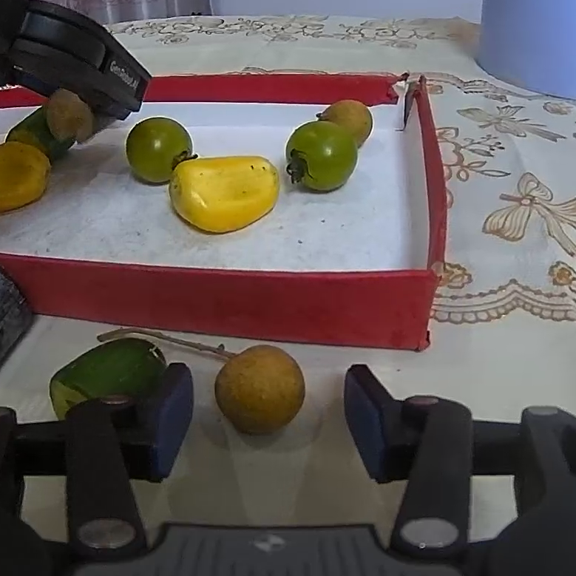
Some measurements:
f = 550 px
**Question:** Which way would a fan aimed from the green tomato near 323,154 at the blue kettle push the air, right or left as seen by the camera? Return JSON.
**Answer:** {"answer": "right"}

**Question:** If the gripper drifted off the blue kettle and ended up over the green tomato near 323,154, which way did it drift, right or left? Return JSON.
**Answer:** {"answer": "left"}

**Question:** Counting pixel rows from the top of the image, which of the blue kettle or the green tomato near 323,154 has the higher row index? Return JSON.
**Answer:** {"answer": "the green tomato"}

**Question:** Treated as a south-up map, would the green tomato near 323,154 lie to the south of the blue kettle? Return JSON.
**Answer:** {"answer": "no"}

